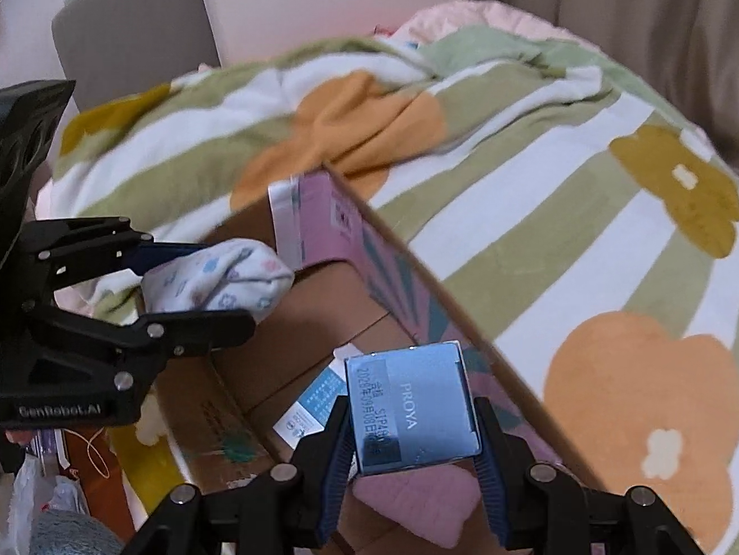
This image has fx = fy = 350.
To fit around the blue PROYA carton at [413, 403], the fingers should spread 4 centimetres.
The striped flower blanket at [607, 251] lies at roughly 31 centimetres from the camera.
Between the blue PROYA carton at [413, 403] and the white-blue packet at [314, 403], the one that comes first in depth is the blue PROYA carton.
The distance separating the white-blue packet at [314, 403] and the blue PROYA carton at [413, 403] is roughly 15 centimetres.
